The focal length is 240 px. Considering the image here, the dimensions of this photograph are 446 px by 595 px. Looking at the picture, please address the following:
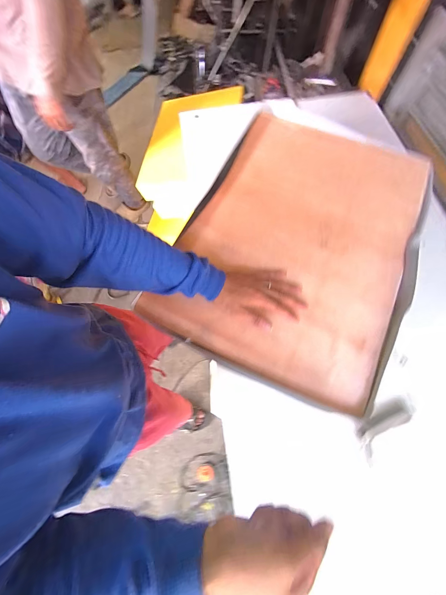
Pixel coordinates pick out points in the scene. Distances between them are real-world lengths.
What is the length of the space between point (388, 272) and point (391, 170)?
10.20 inches

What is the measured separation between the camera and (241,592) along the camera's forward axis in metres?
0.223

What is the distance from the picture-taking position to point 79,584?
0.242m

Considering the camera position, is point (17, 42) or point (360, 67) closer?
point (17, 42)

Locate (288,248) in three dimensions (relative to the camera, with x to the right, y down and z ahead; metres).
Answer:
(0.139, -0.104, 0.512)

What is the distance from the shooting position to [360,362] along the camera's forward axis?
42.8 cm

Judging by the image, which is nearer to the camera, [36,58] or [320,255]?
[320,255]

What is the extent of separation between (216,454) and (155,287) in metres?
1.150

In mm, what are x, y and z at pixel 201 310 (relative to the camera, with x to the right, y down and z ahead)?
(-42, 25, 463)

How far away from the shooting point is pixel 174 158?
1096mm

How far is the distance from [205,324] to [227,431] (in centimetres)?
95.2

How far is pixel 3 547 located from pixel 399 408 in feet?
2.000

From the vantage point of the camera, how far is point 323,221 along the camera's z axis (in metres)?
0.528

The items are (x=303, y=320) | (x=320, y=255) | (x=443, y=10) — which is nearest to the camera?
(x=303, y=320)

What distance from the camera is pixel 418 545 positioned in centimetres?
48.5

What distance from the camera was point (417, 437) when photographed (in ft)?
2.077

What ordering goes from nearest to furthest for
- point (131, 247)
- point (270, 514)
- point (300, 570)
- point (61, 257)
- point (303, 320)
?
point (300, 570)
point (270, 514)
point (61, 257)
point (131, 247)
point (303, 320)

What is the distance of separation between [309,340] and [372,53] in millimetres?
1486

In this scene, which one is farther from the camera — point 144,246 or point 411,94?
point 411,94

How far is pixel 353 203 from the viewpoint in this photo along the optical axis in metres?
0.542

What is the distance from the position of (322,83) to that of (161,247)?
4.401 ft

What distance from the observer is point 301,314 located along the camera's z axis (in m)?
0.455

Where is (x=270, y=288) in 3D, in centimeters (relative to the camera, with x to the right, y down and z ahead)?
(9.1, -1.7, 46.1)
